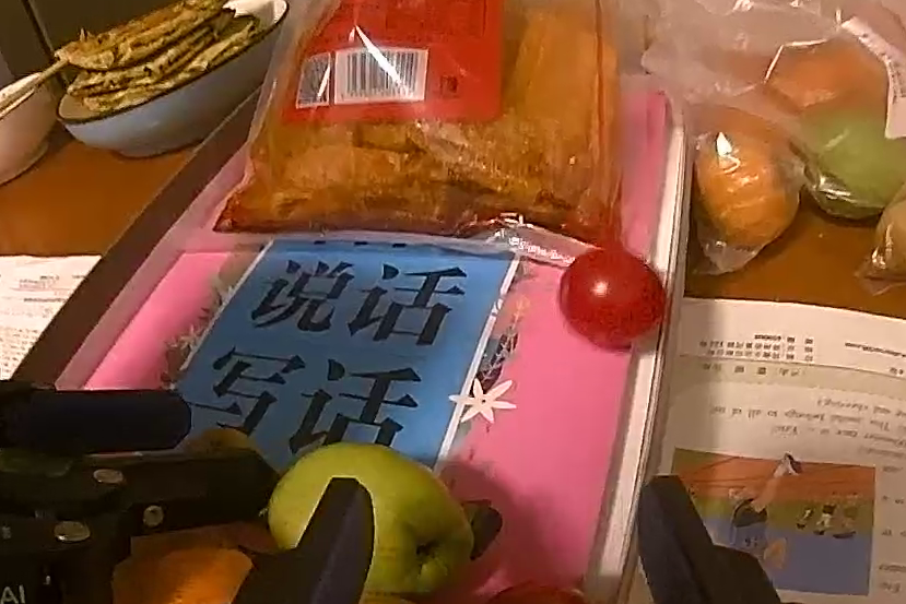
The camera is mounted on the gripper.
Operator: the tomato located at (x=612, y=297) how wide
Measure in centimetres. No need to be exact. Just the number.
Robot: 3
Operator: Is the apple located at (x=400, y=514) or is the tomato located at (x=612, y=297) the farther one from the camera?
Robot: tomato
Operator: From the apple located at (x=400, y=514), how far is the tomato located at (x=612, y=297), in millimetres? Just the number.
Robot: 89
